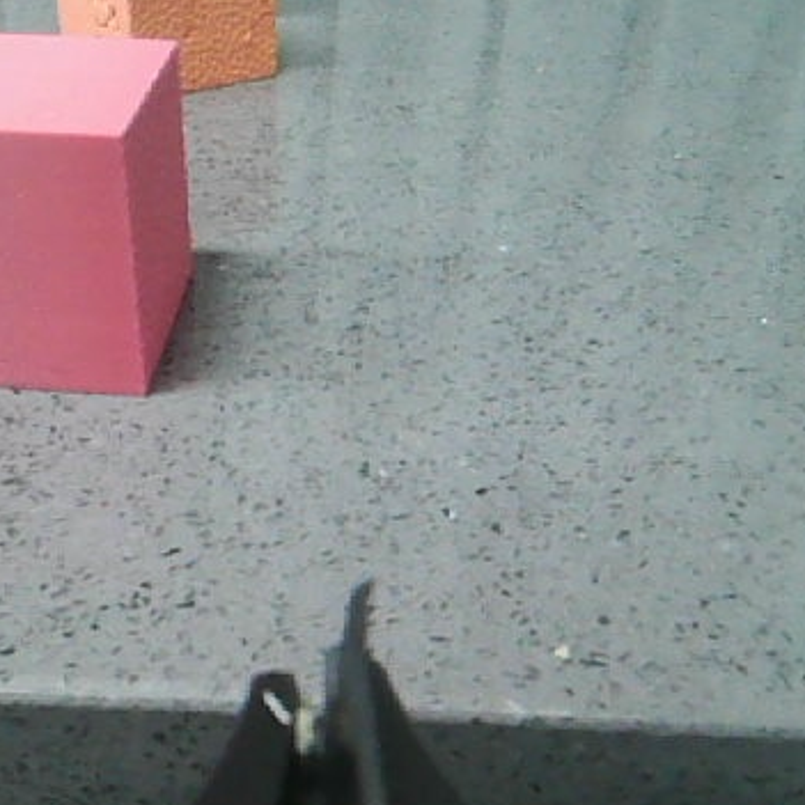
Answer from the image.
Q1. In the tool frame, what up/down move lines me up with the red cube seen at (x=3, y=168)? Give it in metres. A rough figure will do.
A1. up: 0.04 m

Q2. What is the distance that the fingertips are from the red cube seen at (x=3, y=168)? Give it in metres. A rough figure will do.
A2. about 0.15 m

